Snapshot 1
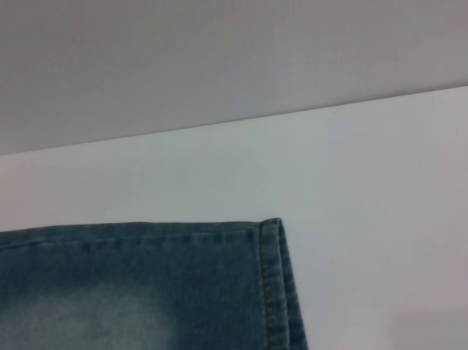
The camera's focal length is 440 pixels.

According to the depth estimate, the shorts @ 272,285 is 34.1 cm from the camera.
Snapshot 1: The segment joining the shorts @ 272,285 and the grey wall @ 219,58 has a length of 22.3 cm.
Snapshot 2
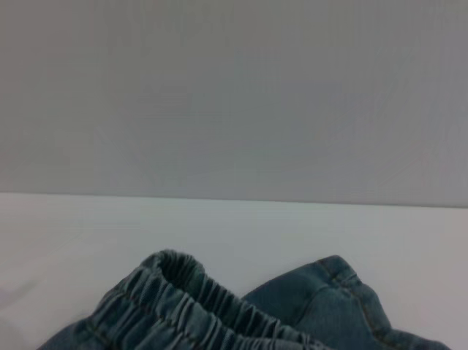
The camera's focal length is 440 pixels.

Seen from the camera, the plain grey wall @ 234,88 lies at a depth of 36.1 cm.
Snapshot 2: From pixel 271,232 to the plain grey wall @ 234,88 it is 12.9 cm.
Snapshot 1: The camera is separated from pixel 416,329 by 30.7 cm.
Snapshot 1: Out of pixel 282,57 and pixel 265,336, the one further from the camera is pixel 282,57.
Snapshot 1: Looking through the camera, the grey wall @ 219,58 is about 43.1 cm away.
